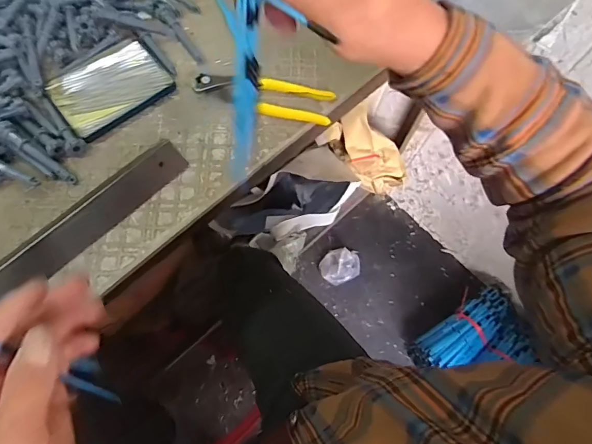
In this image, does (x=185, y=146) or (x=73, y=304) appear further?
(x=185, y=146)

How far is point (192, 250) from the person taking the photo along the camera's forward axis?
3.648 feet

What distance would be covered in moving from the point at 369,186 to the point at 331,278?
0.931ft

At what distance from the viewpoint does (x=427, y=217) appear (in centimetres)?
120.7

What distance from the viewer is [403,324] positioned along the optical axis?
1.149 metres

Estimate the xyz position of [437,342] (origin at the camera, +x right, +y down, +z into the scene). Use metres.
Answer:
(0.362, 0.311, 1.052)

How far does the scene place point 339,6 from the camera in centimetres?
20.5

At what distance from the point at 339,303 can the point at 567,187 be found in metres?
0.917

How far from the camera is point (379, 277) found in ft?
3.861

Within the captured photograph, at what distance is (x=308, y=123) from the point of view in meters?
0.474

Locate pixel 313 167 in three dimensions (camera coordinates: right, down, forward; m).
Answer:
(0.038, -0.119, 0.886)

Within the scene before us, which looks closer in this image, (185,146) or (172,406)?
(185,146)

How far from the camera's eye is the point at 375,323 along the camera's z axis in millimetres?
1146

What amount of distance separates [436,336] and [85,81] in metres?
0.969

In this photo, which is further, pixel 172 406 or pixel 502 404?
pixel 172 406

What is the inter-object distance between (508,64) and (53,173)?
434mm

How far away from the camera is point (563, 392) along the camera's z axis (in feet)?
0.702

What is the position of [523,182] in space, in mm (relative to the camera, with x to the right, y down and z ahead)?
(160, -28, 291)

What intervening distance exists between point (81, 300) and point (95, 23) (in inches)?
14.91

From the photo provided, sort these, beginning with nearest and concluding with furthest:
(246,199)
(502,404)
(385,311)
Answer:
1. (502,404)
2. (246,199)
3. (385,311)

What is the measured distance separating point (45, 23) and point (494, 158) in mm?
514

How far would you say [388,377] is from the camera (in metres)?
0.324

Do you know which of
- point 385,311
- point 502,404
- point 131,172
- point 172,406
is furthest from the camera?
point 385,311
